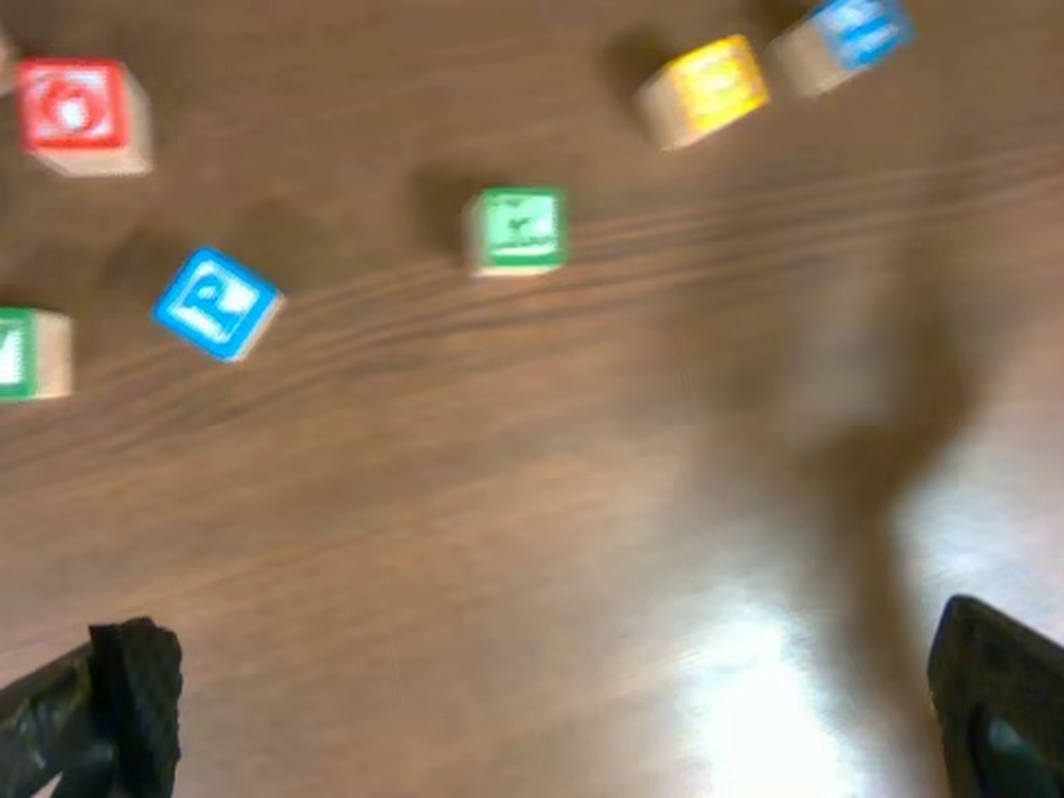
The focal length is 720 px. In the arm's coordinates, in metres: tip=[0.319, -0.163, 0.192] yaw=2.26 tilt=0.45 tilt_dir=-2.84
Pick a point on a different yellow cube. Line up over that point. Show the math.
Different yellow cube: pixel (706, 89)
Spot straight below the gripper: (440, 458)
Gap right in the picture ~ 0.105 m
Gap up in the picture ~ 0.153 m
Picture right, in the arm's axes = (cos(yaw), sin(yaw)) = (cos(2.26), sin(2.26)) = (-0.636, 0.772)
Picture up, in the arm's axes = (-sin(yaw), cos(yaw)) = (-0.772, -0.636)
Move = gap right * picture right + gap up * picture up = 0.105 * (-0.636, 0.772) + 0.153 * (-0.772, -0.636) = (-0.185, -0.016) m
Target = tip + move = (0.319, -0.163) + (-0.185, -0.016) = (0.134, -0.179) m
Length of the move = sqrt((-0.185)**2 + (-0.016)**2) = 0.186 m
Lined up to begin with (within 0.02 m)? 0.186 >= 0.02, so no
